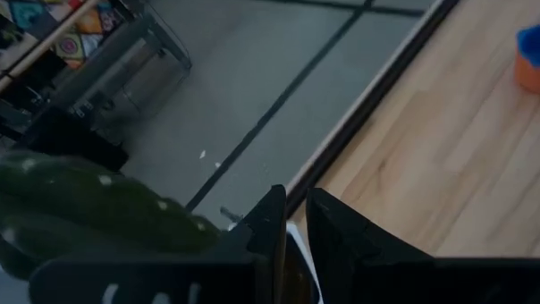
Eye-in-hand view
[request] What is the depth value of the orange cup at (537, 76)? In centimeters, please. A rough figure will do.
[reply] ~35 cm
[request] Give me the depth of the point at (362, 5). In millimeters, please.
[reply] ~2008 mm
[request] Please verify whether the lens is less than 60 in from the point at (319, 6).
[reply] no
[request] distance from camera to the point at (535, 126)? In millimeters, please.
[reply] ~355 mm
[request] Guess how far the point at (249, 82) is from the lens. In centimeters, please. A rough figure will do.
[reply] ~208 cm
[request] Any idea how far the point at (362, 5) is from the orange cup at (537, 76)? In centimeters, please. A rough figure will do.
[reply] ~193 cm
